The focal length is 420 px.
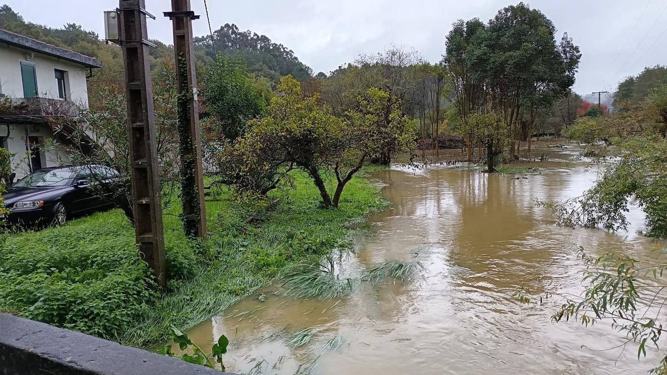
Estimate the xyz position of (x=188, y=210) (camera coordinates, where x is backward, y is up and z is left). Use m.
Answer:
(-7.02, -0.39, 2.41)

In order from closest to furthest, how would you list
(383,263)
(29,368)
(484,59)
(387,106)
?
(29,368)
(383,263)
(387,106)
(484,59)

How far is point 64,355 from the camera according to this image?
2082 millimetres

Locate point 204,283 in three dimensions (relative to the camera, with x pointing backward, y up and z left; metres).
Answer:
(-6.14, -1.40, 1.87)

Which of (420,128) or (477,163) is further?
(420,128)

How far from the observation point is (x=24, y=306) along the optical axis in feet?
13.7

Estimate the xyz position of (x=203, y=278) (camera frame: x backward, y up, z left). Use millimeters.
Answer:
(-6336, -1359, 1946)

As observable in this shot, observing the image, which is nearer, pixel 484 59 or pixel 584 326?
pixel 584 326

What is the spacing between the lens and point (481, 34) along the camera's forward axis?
27.2m

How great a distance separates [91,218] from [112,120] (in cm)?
356

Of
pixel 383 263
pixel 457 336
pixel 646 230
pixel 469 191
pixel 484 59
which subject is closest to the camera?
pixel 457 336

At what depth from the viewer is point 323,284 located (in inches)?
251

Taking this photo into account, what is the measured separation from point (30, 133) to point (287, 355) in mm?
15821

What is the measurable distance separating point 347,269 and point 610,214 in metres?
6.50

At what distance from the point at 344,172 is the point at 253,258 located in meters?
5.42

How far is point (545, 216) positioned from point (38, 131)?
57.9 ft

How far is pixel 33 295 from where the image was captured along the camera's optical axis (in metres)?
4.33

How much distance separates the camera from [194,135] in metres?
6.80

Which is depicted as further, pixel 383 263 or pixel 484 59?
pixel 484 59

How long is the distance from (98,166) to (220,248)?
9.54 feet

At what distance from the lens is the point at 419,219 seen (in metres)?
11.7

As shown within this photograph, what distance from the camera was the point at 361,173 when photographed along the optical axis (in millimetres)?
23609

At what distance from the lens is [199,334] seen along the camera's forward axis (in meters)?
5.00
